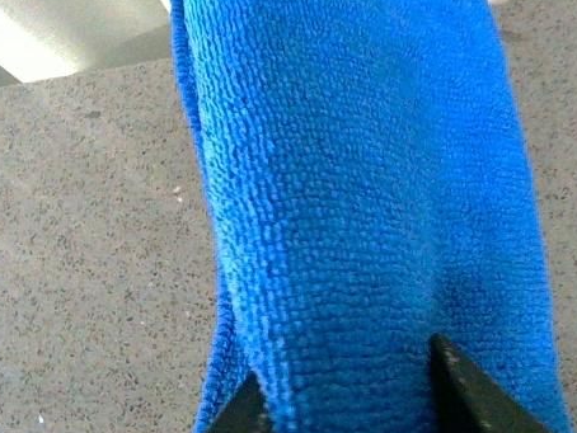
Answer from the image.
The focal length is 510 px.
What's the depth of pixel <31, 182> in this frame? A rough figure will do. 0.37 m.
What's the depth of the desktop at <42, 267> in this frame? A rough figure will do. 0.33 m.
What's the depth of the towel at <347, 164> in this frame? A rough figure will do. 0.10 m.
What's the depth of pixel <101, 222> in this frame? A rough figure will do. 0.33 m.
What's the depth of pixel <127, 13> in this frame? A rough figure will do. 0.41 m.
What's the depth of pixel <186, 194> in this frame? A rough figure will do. 0.32 m.
